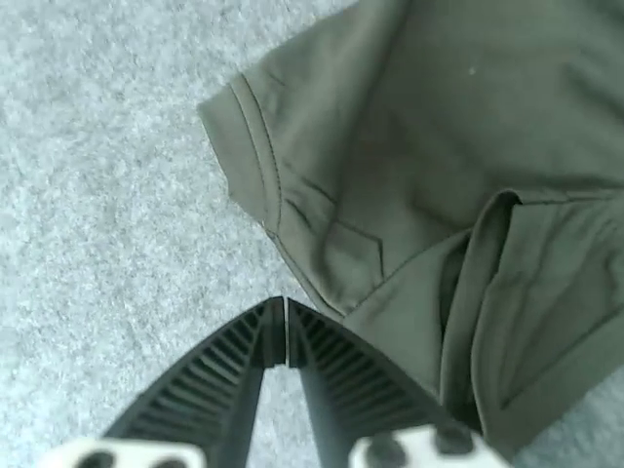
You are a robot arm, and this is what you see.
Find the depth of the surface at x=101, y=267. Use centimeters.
About 24 centimeters from the camera.
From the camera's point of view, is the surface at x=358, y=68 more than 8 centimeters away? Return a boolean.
true
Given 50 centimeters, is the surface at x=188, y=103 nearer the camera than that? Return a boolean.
true
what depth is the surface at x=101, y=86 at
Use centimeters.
That's 24 centimeters.
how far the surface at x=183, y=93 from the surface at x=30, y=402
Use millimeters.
~191 millimeters
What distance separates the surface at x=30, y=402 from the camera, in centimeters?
Depth: 25 centimeters.
